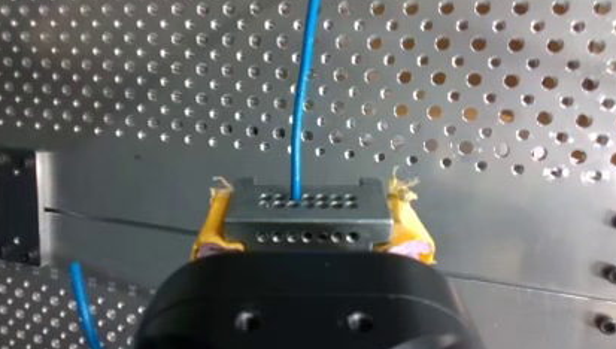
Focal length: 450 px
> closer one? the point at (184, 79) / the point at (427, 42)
the point at (427, 42)
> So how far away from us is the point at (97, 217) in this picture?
36.1 cm
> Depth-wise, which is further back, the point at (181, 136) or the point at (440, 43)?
the point at (181, 136)
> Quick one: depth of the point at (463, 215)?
27.5 cm
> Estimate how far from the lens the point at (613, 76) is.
24.2 cm
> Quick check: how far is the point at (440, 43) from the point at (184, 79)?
17.6 cm
